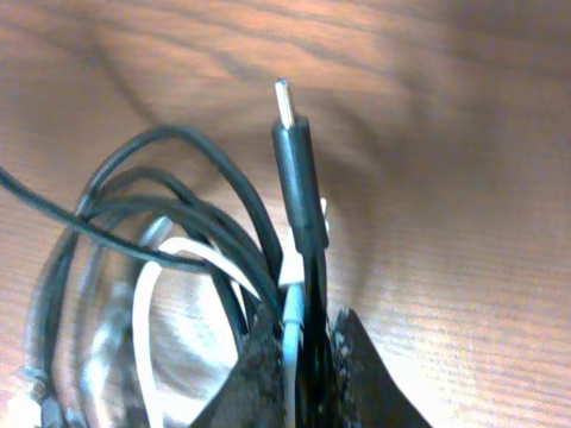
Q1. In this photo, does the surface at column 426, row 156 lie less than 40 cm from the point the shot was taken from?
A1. Yes

